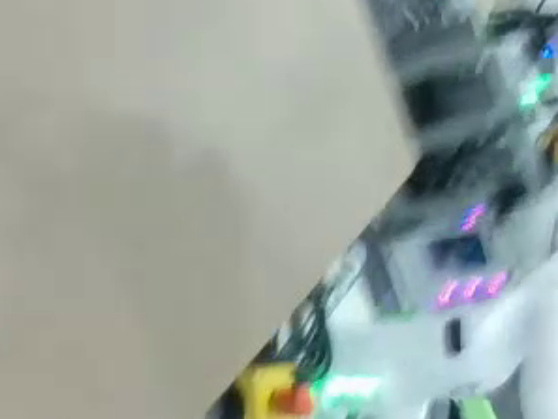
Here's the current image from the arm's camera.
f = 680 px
Depth estimate for the spot at x=399, y=292, please. Report lengths in metres.
3.220
Need the closer of the spot at x=294, y=271 and the spot at x=472, y=247 to the camera.
spot at x=294, y=271
In terms of distance from the camera, does the spot at x=521, y=188 exceed the spot at x=145, y=132?
Yep.
Measured from the camera, is the spot at x=134, y=123 farther than the spot at x=339, y=339?
Nope.
What is the direct line distance between the spot at x=294, y=271 and the spot at x=399, y=292, in metres?
2.598
